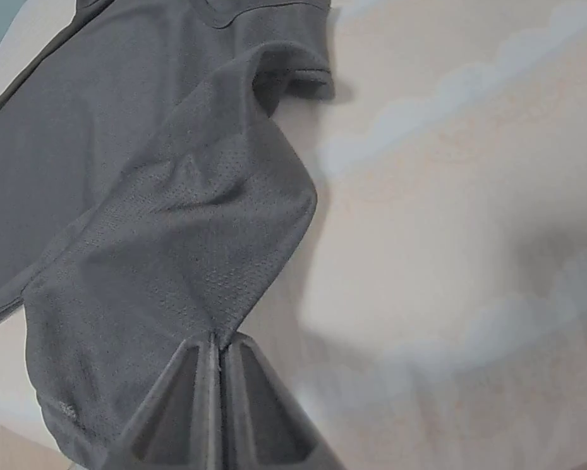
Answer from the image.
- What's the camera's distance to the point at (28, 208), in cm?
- 19.5 cm.
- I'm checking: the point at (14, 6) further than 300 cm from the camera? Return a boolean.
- False
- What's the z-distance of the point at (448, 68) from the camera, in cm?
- 11.5 cm.
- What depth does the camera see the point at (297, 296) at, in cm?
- 11.4 cm.
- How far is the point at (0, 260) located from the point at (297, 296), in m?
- 0.238 m.
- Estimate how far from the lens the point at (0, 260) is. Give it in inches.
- 7.6 in.
